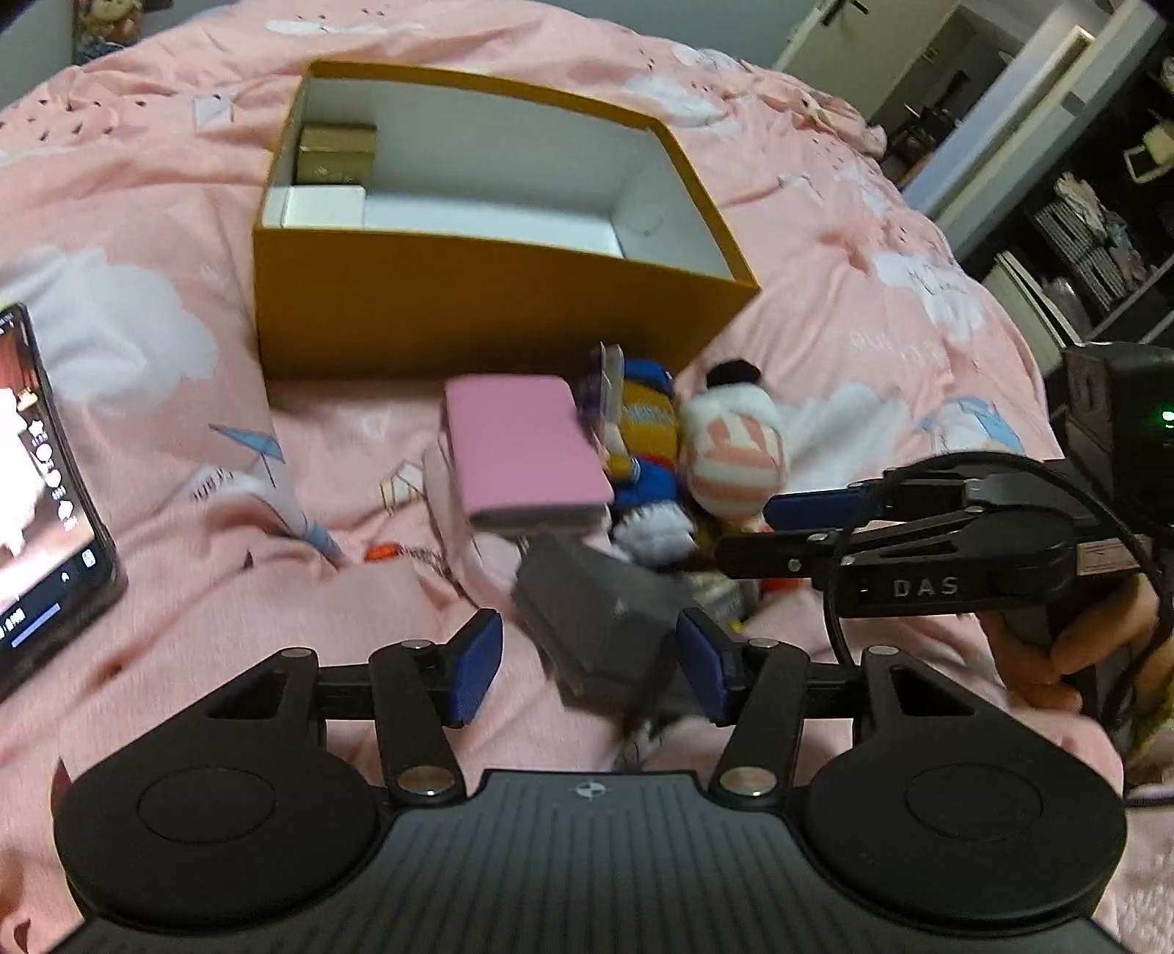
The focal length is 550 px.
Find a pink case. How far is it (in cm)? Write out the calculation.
Location: (525, 452)
Edges: (452, 459), (596, 451)
Size in pixels = sqrt((596 - 452)^2 + (459 - 451)^2) = 144 px
Physical size: about 7.2 cm
Depth = focal length * physical size / size in pixels = 550 * 7.2 / 144 = 27.5 cm
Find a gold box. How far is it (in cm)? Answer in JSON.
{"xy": [336, 153], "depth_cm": 30.7}
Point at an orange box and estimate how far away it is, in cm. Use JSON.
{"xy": [470, 298], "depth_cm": 27.1}
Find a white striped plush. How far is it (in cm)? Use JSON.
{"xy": [738, 448], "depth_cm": 27.6}
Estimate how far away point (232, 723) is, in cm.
6.2
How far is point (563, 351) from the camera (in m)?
0.336
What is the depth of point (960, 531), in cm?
15.5
